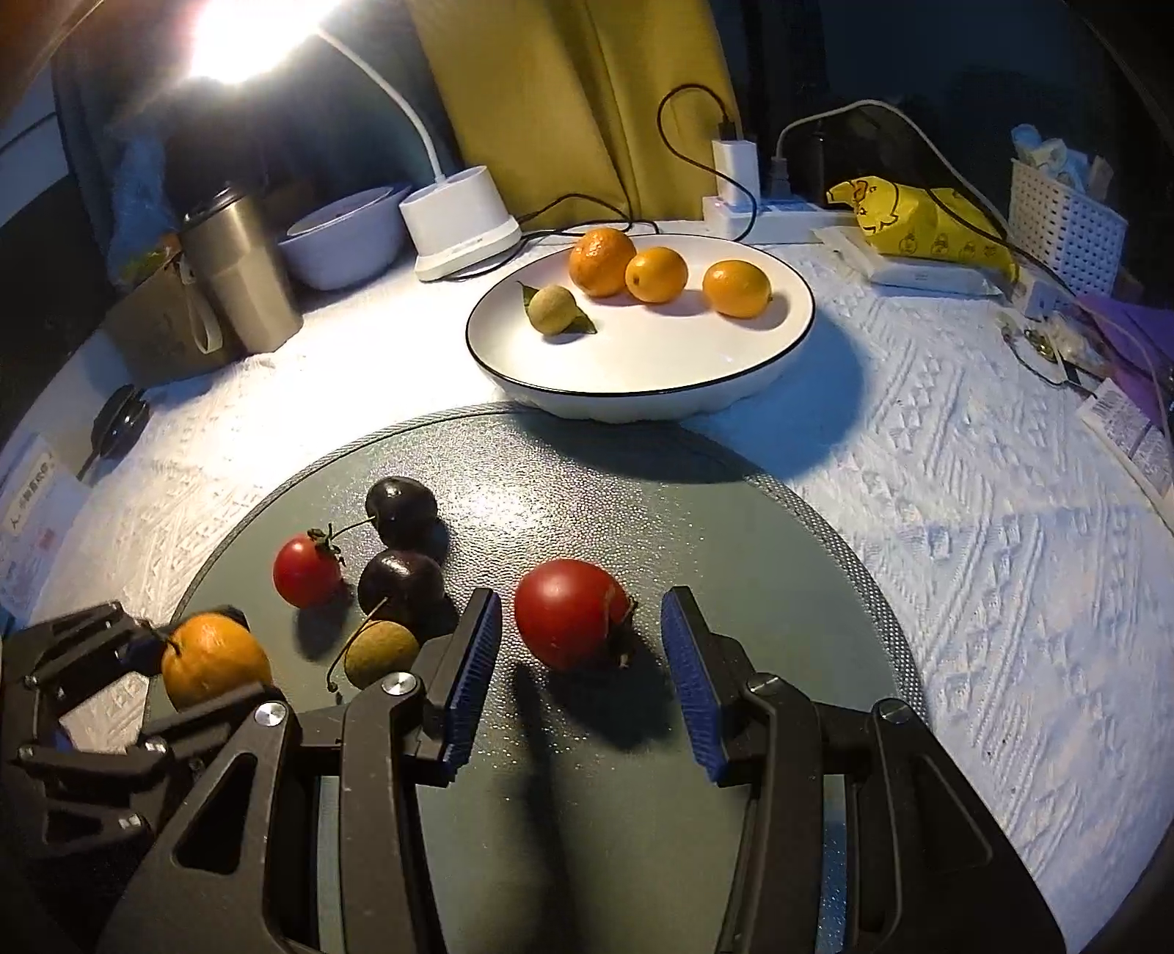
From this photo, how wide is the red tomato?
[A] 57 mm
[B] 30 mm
[B] 30 mm
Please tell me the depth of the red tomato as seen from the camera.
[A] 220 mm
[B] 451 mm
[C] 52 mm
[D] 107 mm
[D] 107 mm
